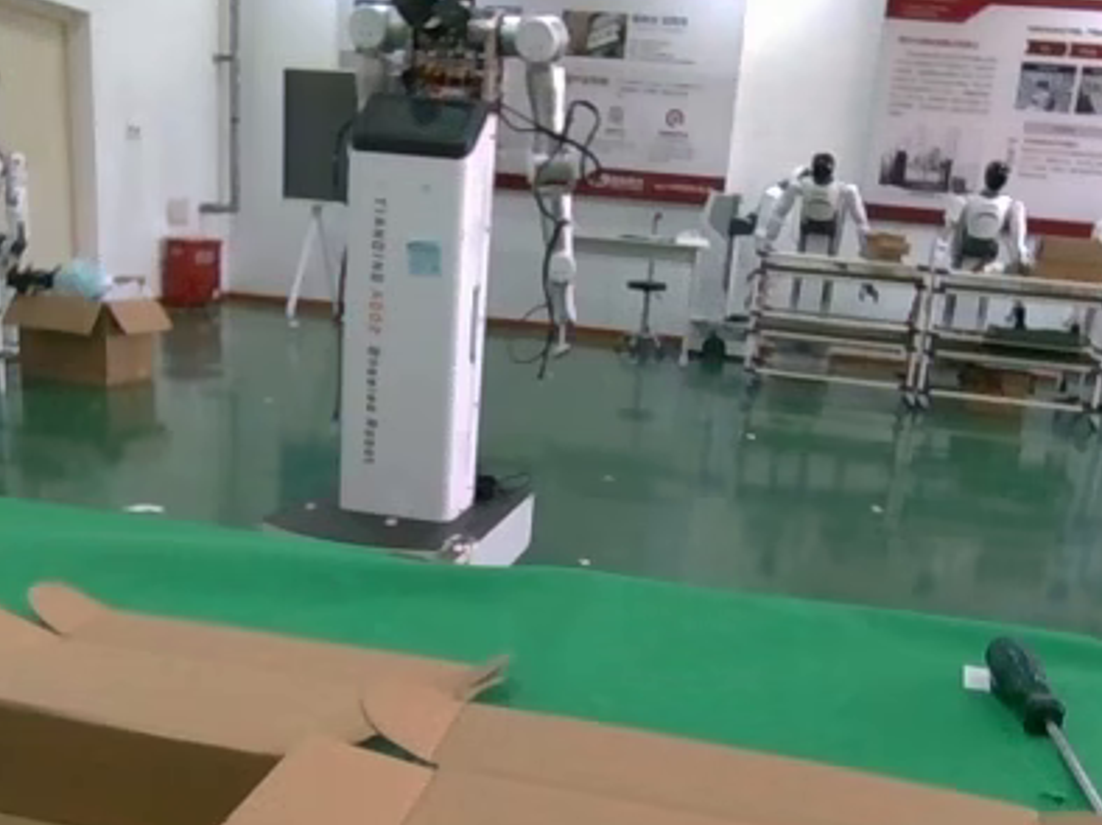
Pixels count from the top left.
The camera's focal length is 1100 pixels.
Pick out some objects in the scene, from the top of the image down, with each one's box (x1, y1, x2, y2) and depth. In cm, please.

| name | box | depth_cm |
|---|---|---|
| white robot | [758, 151, 870, 310] | 625.6 |
| white robot | [943, 162, 1032, 274] | 622.3 |
| brown cardboard box | [861, 229, 909, 263] | 629.1 |
| red box | [162, 238, 224, 308] | 686.6 |
| brown cardboard box | [6, 294, 171, 386] | 515.1 |

